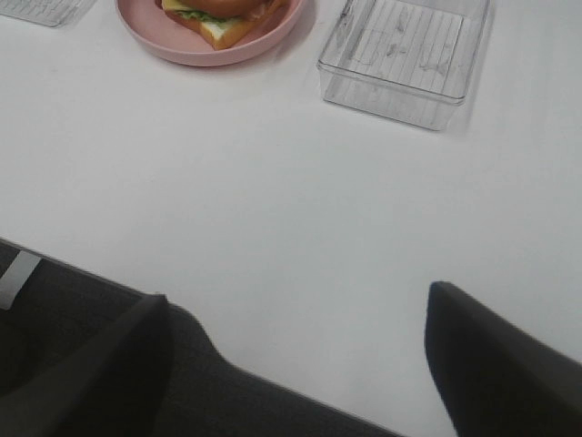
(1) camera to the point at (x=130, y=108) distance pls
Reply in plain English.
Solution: The point at (x=130, y=108) sits 17.5 inches from the camera.
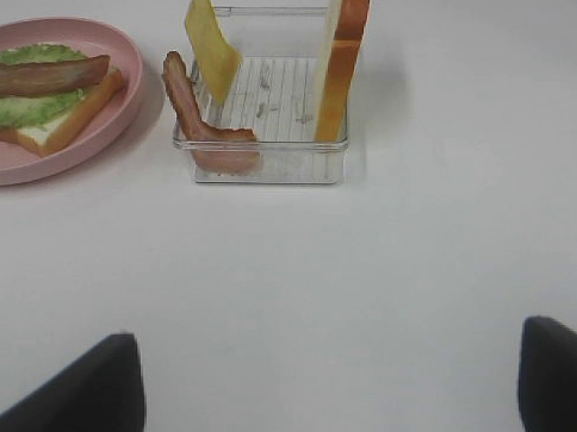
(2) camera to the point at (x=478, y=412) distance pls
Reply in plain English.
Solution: The point at (x=478, y=412) sits 13.8 inches from the camera.
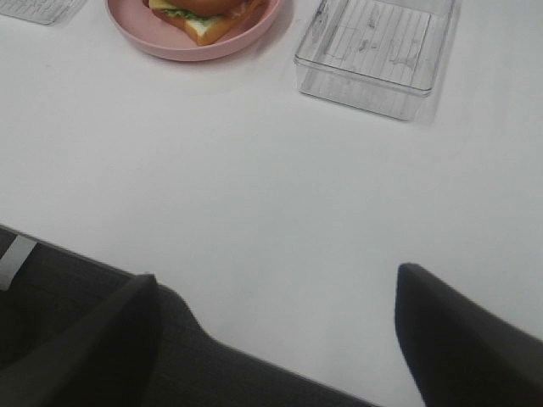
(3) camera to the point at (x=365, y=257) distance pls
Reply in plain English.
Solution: The point at (x=365, y=257) sits 14.0 inches from the camera.
